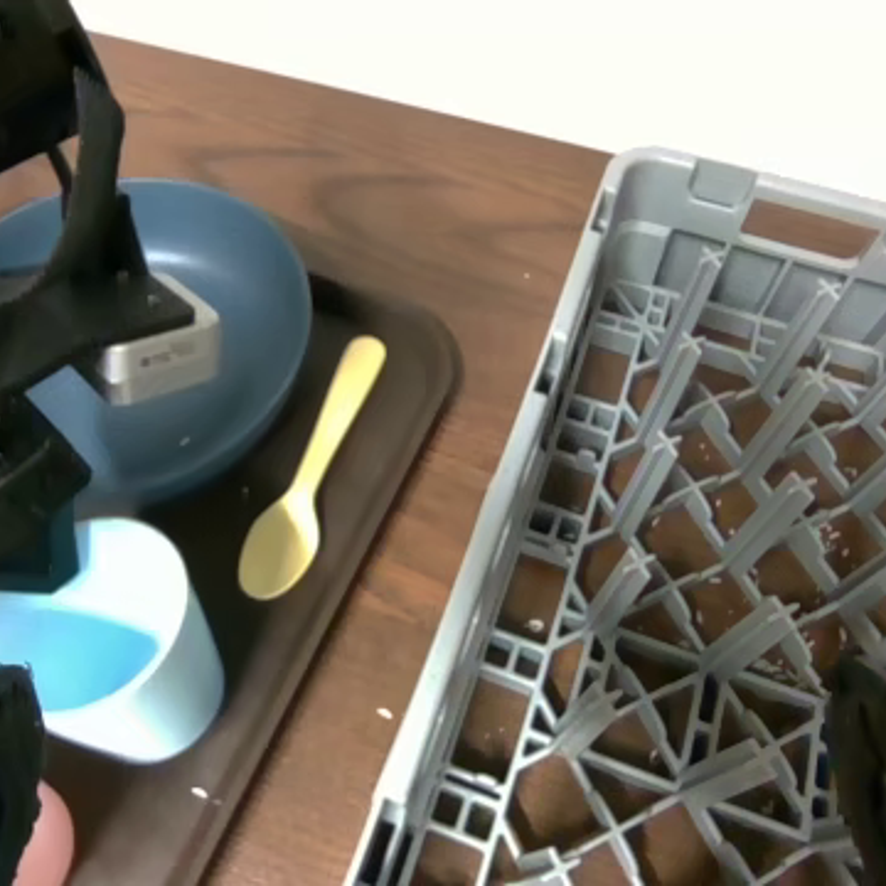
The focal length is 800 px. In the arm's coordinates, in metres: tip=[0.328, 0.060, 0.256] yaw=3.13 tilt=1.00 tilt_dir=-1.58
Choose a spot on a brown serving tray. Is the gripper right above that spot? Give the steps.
Brown serving tray: pixel (148, 828)
Spot straight below the gripper: (422, 885)
Error right in the picture ~ -0.111 m
Error up in the picture ~ 0.019 m
Picture right, in the arm's axes = (cos(yaw), sin(yaw)) = (cos(3.13), sin(3.13)) = (-1.000, 0.012)
Picture up, in the arm's axes = (-sin(yaw), cos(yaw)) = (-0.012, -1.000)
Move = error right * picture right + error up * picture up = -0.111 * (-1.000, 0.012) + 0.019 * (-0.012, -1.000) = (0.111, -0.020) m
Target = tip + move = (0.328, 0.060) + (0.111, -0.020) = (0.439, 0.040) m
Distance to move = sqrt(0.111**2 + (-0.020)**2) = 0.113 m
Lined up (within 0.02 m)? 0.113 >= 0.02, so no
